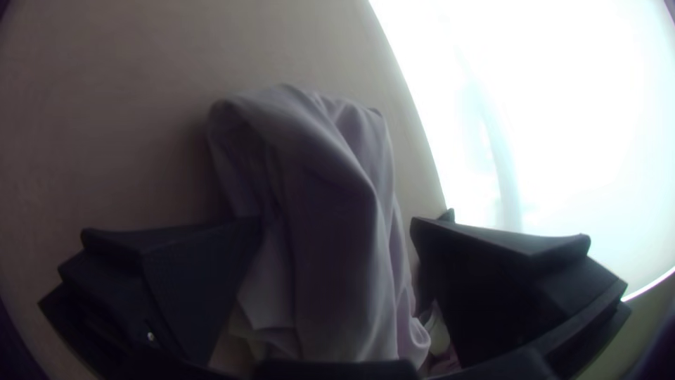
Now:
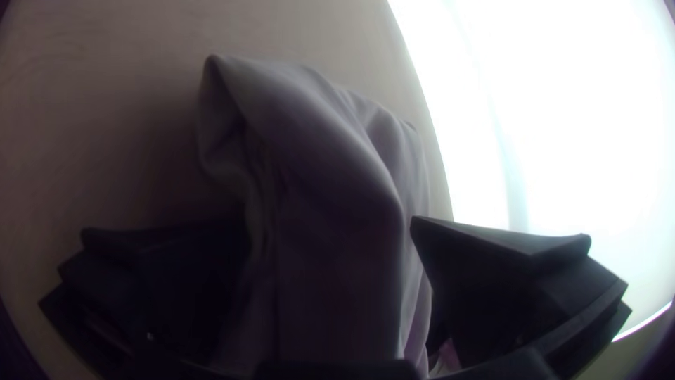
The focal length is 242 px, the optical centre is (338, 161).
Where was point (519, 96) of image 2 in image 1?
[479, 81]
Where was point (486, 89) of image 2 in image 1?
[448, 79]
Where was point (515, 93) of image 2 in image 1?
[475, 79]
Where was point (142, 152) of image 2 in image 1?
[188, 188]
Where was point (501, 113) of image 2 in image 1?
[464, 99]
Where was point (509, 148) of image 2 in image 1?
[476, 130]
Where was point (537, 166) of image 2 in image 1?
[505, 143]
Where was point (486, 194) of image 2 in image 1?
[461, 174]
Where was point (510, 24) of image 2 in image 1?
[465, 15]
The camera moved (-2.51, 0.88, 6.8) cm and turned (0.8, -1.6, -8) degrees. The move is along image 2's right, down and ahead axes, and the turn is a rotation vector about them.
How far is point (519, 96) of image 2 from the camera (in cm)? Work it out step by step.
In image 1: (479, 81)
Lens distortion: too large to triangulate
Estimated depth ≈ 41.2 cm
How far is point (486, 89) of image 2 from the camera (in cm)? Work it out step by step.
In image 1: (448, 79)
Lens distortion: too large to triangulate
Estimated depth ≈ 45.3 cm
